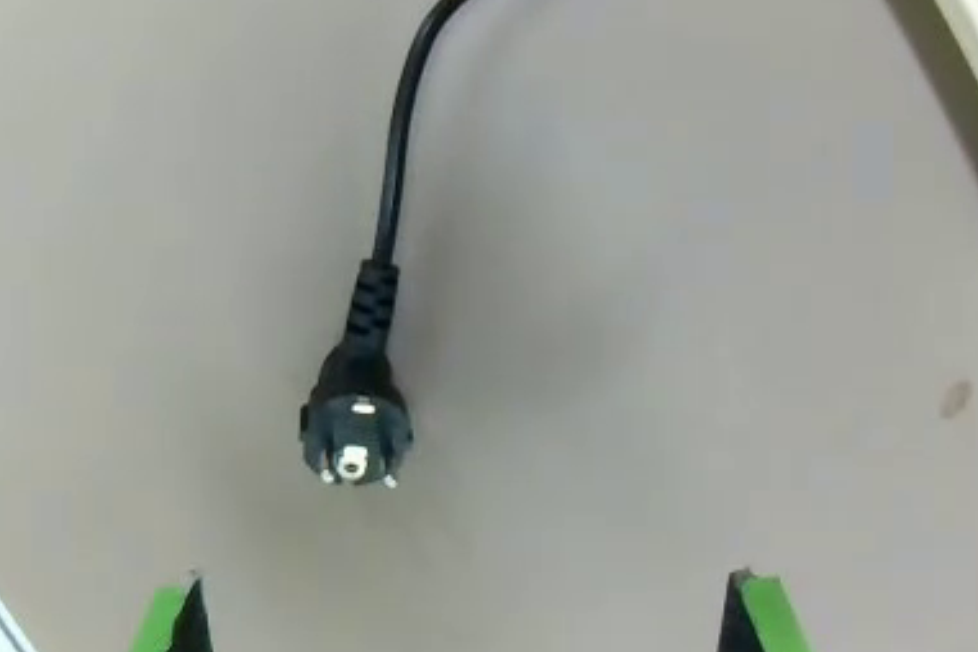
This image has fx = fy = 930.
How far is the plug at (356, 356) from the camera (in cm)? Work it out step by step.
Actual size ≈ 6.2 cm
Opposite edges: (356, 286), (356, 483)
Apparent size = 483 - 286 = 197 px
Distance from the camera = focal length × actual size / apparent size = 930 × 6.2 / 197 = 29.3 cm
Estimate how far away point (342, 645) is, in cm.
33.0
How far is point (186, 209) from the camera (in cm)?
30.9
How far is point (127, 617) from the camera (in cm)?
32.9
